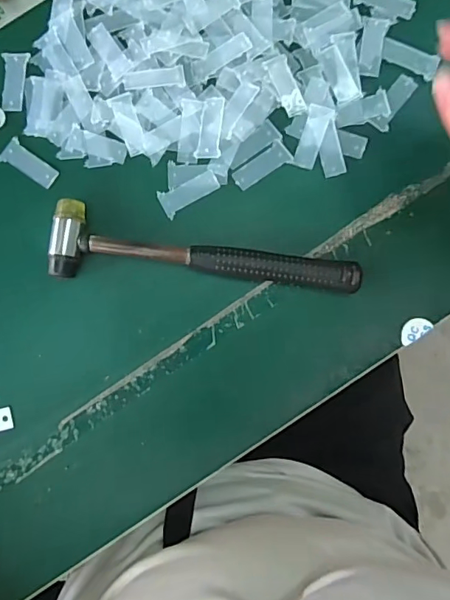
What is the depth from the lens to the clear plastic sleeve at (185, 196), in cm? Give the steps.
Edges: (162, 208), (215, 174)
Actual span across the line of sight ≈ 5.1 cm
Span in pixels = √((215 - 162)² + (208 - 174)²) = 63 px
Focal length ≈ 470 px
Depth = focal length × actual span / span in pixels = 470 × 5.1 / 63 = 38.0 cm
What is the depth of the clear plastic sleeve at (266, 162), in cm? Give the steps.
Edges: (234, 182), (288, 149)
Actual span across the line of sight ≈ 5.1 cm
Span in pixels = √((288 - 234)² + (182 - 149)²) = 63 px
Depth = focal length × actual span / span in pixels = 470 × 5.1 / 63 = 38.0 cm
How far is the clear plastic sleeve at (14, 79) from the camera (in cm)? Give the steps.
Edges: (16, 53), (15, 112)
Actual span across the line of sight ≈ 4.9 cm
Span in pixels = √((16 - 15)² + (112 - 53)²) = 59 px
Depth = focal length × actual span / span in pixels = 470 × 4.9 / 59 = 39.0 cm
